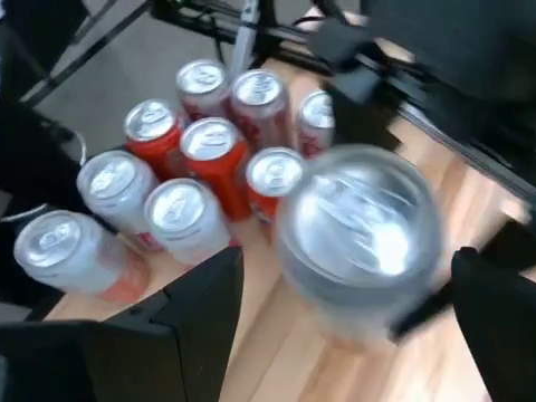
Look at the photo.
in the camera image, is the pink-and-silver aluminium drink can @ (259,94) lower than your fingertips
no
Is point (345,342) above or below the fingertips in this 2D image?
below
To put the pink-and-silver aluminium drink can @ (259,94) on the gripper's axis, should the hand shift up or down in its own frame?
up
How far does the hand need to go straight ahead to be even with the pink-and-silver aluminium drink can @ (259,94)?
12.1 in
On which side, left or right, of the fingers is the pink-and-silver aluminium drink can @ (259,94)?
left
